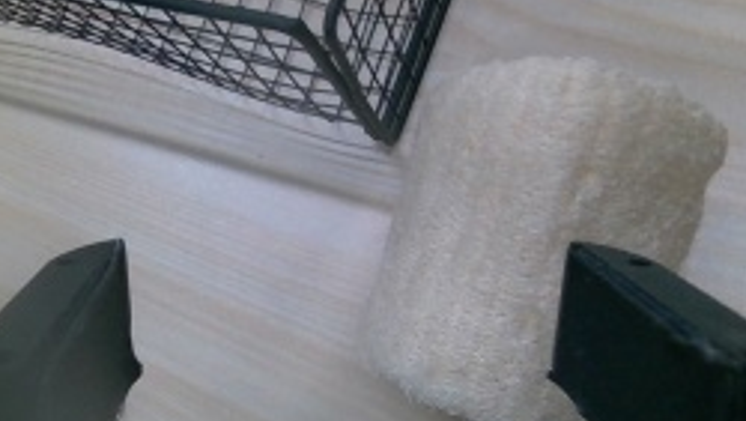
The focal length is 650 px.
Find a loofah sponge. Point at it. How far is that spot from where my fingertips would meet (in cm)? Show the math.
Where the fingertips would meet: pixel (336, 279), depth ≈ 11.2 cm
Loofah sponge: pixel (565, 153), depth ≈ 12.6 cm
Ahead = object depth - fingertip depth = 12.6 - 11.2 = 1.4 cm
Right of the fingertips ≈ 4.6 cm
Down from the fingertips ≈ -2.4 cm
Distance = √(ahead² + right² + down²) = √(1.4² + 4.6² + (-2.4)²) = 5.4 cm
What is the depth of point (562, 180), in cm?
12.7
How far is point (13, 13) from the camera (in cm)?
26.8
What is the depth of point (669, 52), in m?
0.184
